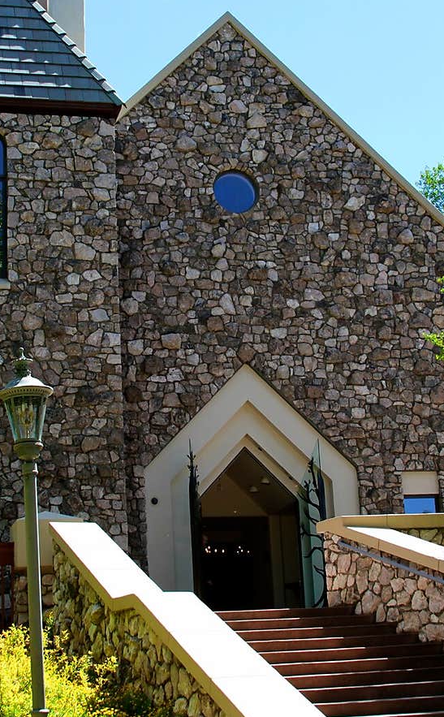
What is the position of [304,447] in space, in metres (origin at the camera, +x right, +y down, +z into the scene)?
(1.12, 1.19, 15.98)

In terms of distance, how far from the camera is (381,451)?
16.2 m

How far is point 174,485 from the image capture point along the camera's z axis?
1531cm

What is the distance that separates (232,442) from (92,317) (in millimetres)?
2690

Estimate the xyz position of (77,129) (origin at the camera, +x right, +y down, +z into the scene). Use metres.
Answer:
(-1.86, -2.95, 15.00)

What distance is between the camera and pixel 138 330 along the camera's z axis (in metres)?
15.6

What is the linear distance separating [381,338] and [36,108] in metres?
5.68

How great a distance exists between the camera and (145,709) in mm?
8237

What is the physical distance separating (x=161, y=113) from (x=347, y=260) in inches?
132

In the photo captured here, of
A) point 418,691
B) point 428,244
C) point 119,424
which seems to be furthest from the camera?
point 428,244

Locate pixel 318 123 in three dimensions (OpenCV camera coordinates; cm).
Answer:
(141, -344, 1705)

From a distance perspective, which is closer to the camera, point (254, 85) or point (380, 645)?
point (380, 645)

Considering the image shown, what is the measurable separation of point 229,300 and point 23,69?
162 inches

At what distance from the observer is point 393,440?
16229mm

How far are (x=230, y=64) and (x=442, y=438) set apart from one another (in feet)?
20.1

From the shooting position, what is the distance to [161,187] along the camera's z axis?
16.1 meters

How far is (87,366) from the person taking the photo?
14400 millimetres

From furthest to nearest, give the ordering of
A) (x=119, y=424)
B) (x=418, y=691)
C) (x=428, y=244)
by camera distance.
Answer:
(x=428, y=244)
(x=119, y=424)
(x=418, y=691)

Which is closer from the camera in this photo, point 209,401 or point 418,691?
point 418,691

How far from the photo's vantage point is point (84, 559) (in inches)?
384

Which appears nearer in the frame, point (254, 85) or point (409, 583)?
point (409, 583)

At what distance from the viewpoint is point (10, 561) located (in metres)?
11.5

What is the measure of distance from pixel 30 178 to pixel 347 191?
15.6ft
